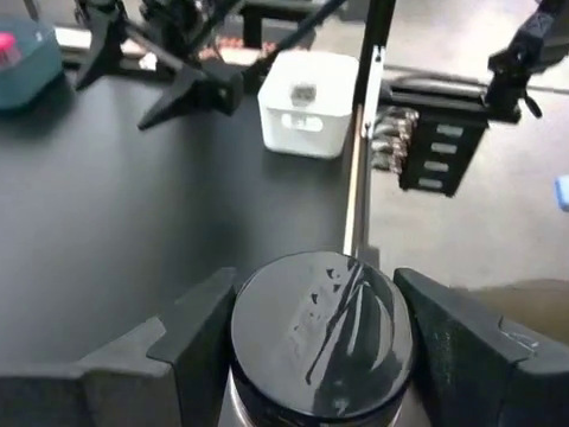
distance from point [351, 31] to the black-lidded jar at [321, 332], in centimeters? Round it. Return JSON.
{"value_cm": 310}
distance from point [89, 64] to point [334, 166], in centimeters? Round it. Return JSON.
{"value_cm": 34}
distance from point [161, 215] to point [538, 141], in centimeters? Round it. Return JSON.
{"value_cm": 228}
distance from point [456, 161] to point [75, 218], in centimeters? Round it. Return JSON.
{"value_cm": 66}
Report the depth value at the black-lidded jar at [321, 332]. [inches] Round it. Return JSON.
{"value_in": 3}
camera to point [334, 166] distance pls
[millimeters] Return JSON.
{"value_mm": 576}
